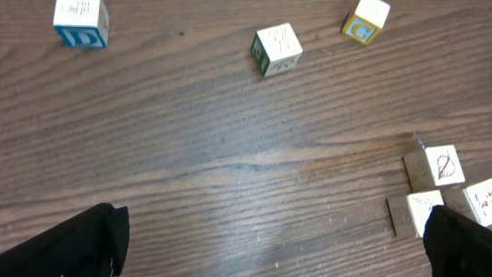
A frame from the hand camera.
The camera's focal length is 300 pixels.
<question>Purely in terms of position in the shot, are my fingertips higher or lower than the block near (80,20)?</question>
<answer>lower</answer>
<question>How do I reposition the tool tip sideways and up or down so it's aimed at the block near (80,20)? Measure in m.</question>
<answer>0.135 meters left / 0.038 meters up</answer>
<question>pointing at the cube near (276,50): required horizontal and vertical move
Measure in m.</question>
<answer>0.009 meters right / 0.012 meters up</answer>
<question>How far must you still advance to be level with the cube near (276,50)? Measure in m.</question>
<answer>~0.172 meters</answer>
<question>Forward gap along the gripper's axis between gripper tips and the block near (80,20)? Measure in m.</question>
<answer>~0.157 meters</answer>
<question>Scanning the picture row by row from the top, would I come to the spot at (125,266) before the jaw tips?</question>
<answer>no</answer>
